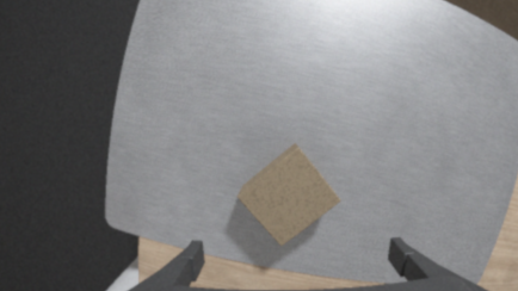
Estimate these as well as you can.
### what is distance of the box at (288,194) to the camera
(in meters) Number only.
0.253

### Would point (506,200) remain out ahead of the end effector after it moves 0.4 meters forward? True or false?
false

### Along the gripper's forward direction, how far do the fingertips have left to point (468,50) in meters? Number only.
0.157

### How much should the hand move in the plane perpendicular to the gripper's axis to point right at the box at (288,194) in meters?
left: 0.002 and up: 0.001

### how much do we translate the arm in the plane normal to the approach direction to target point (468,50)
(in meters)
right: 0.218 and up: 0.158

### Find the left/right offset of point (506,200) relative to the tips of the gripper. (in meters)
right: 0.302

